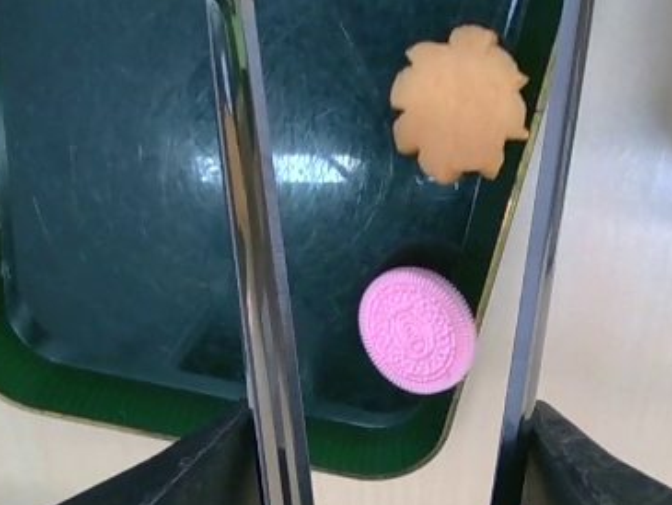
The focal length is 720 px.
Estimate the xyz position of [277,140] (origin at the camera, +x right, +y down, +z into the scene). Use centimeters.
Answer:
(-1.8, -3.5, 23.9)

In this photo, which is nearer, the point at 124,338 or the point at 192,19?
the point at 192,19

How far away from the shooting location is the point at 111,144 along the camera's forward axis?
251mm

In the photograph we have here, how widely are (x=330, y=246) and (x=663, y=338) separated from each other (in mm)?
124

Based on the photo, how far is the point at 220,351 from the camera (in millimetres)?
279

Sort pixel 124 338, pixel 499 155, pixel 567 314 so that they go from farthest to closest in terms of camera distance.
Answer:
pixel 124 338, pixel 567 314, pixel 499 155

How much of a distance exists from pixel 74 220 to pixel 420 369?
13.1 centimetres

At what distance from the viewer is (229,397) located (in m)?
0.287

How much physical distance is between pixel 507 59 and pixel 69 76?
0.450 feet

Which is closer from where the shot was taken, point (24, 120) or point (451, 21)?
point (451, 21)

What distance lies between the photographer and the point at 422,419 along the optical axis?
0.875 feet

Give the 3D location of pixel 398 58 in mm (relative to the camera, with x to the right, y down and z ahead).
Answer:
(19, -57, 221)

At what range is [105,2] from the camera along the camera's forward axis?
23.2cm

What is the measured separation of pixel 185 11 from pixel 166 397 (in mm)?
141

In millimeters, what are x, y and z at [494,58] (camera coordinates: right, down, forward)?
(44, -53, 200)

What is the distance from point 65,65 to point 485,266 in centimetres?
14.5

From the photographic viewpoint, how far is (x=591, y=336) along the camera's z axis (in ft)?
0.824

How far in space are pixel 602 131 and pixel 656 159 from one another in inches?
0.78

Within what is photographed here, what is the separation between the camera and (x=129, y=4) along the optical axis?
0.756ft

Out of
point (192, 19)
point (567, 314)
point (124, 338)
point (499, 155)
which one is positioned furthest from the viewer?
point (124, 338)

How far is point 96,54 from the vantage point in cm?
23.9

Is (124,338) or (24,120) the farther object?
(124,338)

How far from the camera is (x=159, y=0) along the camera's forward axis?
22.9 cm
